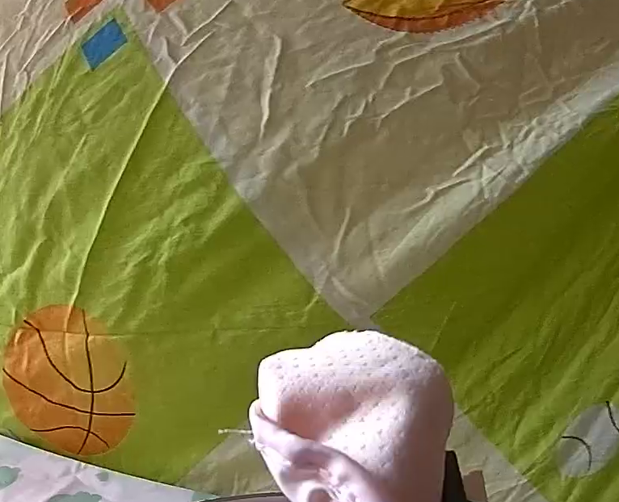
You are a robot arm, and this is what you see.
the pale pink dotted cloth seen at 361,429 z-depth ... 9.2 cm.
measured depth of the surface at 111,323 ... 38.1 cm.
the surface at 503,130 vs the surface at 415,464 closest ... The surface at 415,464.
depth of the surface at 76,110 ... 39.1 cm.
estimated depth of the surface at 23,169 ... 39.6 cm.
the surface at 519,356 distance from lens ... 36.6 cm.
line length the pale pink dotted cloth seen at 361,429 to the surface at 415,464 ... 1.3 cm.
